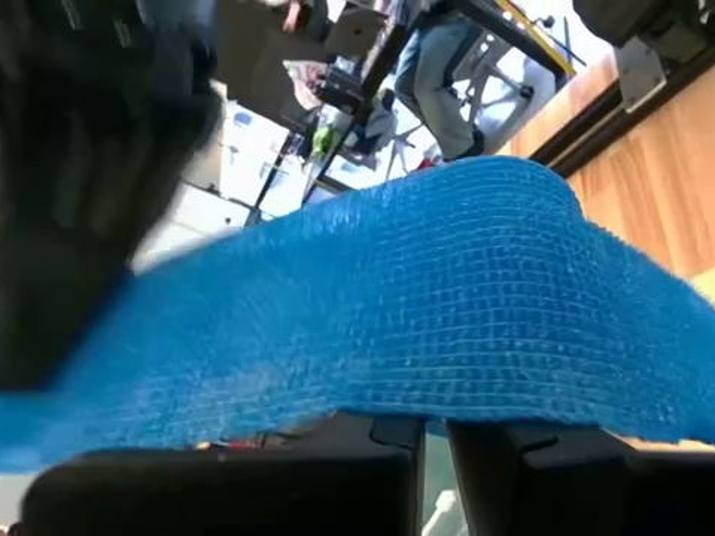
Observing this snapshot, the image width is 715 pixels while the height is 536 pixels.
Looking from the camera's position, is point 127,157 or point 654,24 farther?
point 654,24

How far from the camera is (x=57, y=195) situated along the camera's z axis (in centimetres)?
12.8

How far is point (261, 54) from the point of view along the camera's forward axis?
130.04 inches

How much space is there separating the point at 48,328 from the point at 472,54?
8.630 feet

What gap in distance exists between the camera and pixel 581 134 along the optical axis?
0.646 metres

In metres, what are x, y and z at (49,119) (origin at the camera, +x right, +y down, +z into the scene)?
(-0.079, -0.038, 0.128)

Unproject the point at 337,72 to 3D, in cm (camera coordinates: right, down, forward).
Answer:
(-8.6, -86.9, 214.8)

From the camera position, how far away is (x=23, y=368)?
0.122 m

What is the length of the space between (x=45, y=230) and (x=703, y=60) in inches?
24.07

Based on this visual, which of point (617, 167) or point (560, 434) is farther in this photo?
point (617, 167)

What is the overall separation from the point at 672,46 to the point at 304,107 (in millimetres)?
3086

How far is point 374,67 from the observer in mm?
2010

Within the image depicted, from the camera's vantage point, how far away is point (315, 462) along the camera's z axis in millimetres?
35

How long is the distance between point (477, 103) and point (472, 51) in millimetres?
293

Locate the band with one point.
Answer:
(502, 283)

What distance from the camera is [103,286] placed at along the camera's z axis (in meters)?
0.129

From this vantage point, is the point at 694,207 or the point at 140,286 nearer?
the point at 140,286

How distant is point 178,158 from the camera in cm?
13.9
